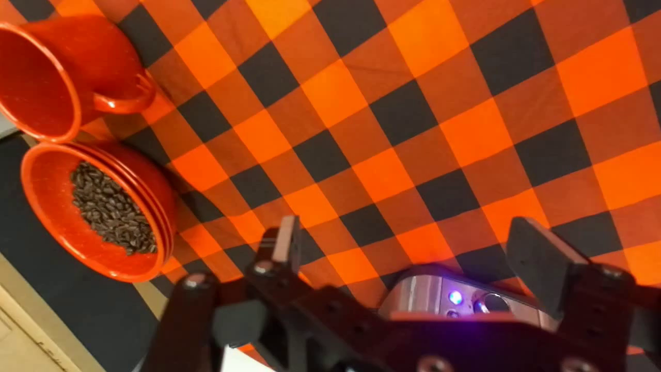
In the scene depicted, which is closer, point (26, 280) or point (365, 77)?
point (365, 77)

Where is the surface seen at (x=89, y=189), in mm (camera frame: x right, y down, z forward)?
(-258, 3, 404)

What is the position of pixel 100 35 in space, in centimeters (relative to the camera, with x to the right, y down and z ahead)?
(-18.4, -12.1, 30.2)

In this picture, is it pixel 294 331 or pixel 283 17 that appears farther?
pixel 283 17

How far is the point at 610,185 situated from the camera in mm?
267

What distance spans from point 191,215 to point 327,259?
6.33 inches

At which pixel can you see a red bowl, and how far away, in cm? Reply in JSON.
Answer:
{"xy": [38, 190], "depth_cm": 38.8}

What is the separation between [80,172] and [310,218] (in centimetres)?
24.9

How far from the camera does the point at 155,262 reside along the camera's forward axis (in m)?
0.395

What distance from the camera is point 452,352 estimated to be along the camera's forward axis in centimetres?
8.3

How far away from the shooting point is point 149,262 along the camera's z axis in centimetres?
40.4

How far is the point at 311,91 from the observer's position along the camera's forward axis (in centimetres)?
29.8

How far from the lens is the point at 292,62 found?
11.41 inches

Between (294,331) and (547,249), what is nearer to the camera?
(294,331)

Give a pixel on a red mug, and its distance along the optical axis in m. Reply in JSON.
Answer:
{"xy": [103, 61], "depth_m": 0.298}

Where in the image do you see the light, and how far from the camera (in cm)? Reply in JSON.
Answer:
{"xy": [455, 297], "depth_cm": 31.6}

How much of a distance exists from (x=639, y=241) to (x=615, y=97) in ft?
0.388

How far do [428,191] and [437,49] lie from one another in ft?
0.376

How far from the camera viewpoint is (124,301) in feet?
2.731

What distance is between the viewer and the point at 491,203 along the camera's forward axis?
303 mm
